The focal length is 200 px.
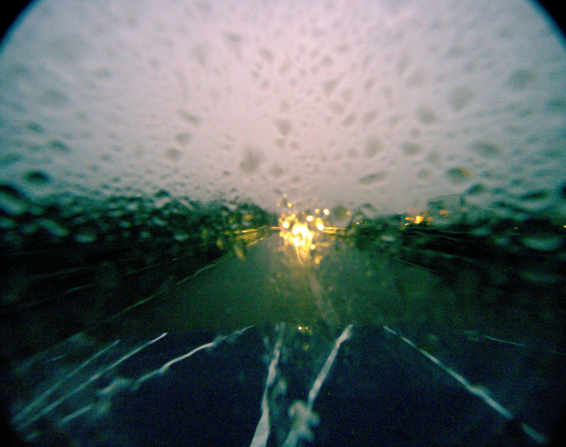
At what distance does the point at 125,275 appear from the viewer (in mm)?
4707

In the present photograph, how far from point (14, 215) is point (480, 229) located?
3690 inches

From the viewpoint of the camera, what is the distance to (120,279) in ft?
14.7

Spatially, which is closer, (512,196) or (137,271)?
(137,271)

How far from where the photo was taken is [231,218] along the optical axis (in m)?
24.7

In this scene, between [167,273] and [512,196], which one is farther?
[512,196]

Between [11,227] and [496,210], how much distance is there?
313 ft

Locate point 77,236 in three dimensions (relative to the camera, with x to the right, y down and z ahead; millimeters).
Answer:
(-71070, 3767, 68433)

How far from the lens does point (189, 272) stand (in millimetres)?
7221

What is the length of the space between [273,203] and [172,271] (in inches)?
250

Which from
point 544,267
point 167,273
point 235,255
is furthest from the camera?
point 235,255

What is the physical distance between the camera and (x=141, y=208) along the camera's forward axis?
78269mm

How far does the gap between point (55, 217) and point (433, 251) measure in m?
96.2

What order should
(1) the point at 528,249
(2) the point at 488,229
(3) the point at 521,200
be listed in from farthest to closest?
(3) the point at 521,200, (2) the point at 488,229, (1) the point at 528,249

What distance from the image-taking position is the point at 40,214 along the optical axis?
6691 cm

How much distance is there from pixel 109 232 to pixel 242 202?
61340 millimetres

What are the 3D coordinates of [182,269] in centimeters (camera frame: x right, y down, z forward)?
(-400, 171, 779)

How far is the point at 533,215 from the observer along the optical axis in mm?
35488

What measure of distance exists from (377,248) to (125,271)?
1244 centimetres

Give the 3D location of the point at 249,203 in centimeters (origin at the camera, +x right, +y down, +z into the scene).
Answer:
(-690, -451, 3989)

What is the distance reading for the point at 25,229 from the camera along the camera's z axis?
175ft

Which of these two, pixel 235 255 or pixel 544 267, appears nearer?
pixel 544 267

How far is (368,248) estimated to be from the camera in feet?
39.8
